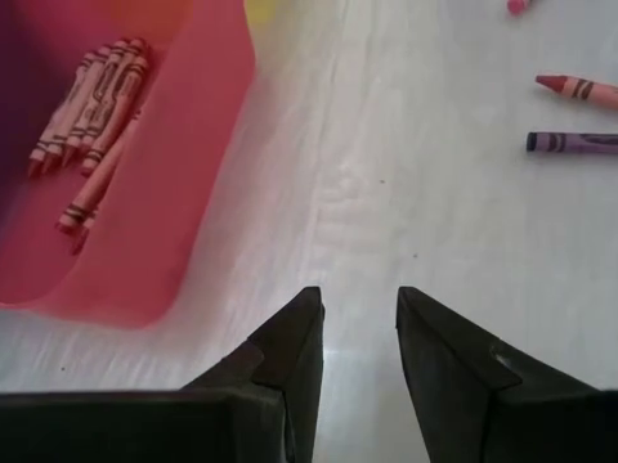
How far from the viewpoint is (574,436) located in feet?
0.134

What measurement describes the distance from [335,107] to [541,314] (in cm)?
13.8

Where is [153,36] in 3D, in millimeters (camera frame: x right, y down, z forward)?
(-93, -117, 252)

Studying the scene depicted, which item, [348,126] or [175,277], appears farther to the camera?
[348,126]

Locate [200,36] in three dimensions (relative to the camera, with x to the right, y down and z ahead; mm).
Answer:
(-44, -78, 169)

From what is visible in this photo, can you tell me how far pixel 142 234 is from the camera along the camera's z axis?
0.154 meters

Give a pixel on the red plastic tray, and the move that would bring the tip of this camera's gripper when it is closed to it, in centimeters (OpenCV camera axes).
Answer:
(162, 220), offset (-7.1, -2.5, 5.7)

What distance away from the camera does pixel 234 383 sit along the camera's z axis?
60 millimetres

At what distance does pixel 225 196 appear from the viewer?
20.7cm

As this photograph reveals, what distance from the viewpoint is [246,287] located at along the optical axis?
0.605 ft

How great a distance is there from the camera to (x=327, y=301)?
17.5 centimetres

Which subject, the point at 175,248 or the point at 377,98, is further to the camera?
the point at 377,98

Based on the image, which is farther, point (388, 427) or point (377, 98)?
point (377, 98)

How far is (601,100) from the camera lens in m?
0.188

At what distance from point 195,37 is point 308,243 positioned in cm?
9.5

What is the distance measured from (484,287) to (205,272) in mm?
121

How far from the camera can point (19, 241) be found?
21.6cm

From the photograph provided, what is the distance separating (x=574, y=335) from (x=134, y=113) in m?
0.238
